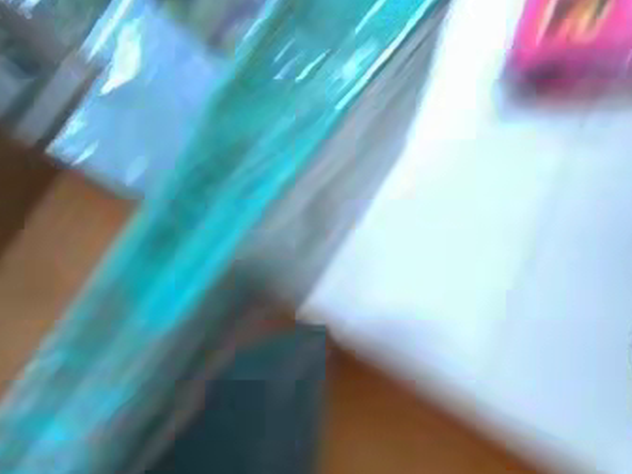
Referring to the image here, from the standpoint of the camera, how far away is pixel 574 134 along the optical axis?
1.175ft

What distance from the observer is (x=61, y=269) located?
0.304 metres

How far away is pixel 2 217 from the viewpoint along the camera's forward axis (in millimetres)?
297

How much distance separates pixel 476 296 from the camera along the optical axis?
1.150ft

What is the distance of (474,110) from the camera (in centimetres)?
41.5

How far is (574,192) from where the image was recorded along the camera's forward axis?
34.1 cm

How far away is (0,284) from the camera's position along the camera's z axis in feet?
1.002
